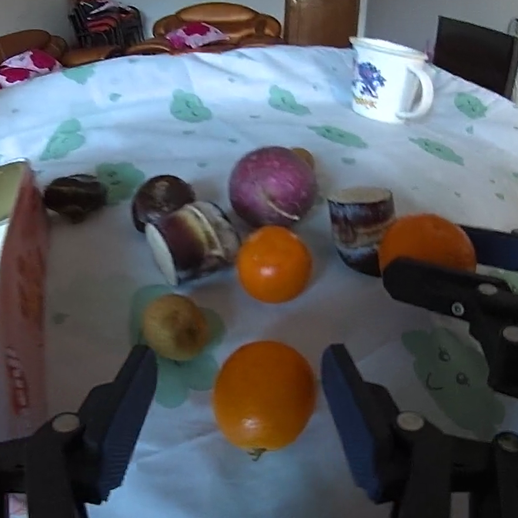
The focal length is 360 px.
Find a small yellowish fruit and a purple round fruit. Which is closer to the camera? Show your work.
Small yellowish fruit: pixel (174, 327), depth ≈ 13.9 cm
Purple round fruit: pixel (271, 186), depth ≈ 19.1 cm
Comparison: 13.9 < 19.1
Closer to the camera: small yellowish fruit
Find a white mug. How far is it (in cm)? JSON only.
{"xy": [388, 80], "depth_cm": 35.4}
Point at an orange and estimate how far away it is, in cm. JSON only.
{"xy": [264, 395], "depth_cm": 9.9}
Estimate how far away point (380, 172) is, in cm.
28.1
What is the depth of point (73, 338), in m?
0.156
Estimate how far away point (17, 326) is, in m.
0.125
